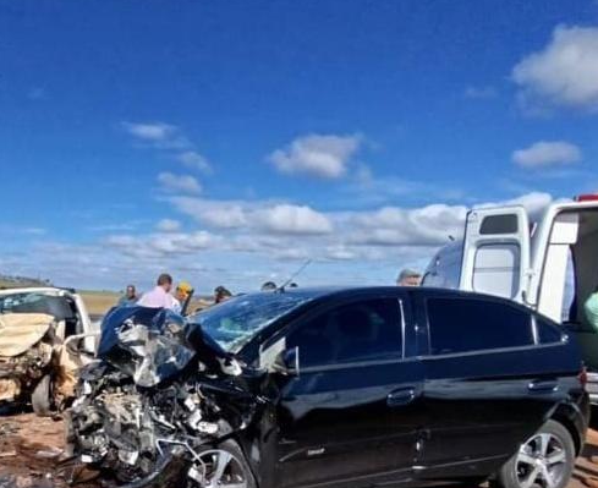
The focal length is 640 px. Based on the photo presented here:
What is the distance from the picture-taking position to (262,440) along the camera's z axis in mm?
4080

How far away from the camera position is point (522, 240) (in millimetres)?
7353

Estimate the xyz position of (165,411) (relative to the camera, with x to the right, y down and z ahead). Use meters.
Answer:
(-0.87, 1.10, 4.08)

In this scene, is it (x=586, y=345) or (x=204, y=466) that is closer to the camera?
(x=204, y=466)

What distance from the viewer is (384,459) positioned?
4.49m

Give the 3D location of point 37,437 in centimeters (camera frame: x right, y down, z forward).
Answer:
(-286, 211, 673)

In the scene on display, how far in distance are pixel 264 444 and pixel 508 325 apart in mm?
2390

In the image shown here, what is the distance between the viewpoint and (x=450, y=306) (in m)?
5.13

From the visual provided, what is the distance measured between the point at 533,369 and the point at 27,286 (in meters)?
8.48

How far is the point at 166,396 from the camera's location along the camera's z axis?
4113mm

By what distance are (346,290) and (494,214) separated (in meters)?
3.54

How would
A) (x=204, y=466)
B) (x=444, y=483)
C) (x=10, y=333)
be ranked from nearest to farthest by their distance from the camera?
(x=204, y=466)
(x=444, y=483)
(x=10, y=333)

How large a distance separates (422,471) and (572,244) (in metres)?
5.39

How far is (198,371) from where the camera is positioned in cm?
416

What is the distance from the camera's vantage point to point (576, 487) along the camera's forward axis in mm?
5845

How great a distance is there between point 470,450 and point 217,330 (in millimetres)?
2139

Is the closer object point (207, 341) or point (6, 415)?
point (207, 341)

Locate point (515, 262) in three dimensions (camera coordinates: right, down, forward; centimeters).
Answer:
(245, 22, 740)

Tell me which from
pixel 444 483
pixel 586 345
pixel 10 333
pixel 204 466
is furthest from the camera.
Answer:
pixel 586 345

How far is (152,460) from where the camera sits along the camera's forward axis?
3.97 metres

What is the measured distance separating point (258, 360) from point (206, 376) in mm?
370

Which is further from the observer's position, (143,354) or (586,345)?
(586,345)

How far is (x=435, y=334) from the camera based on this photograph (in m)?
4.93
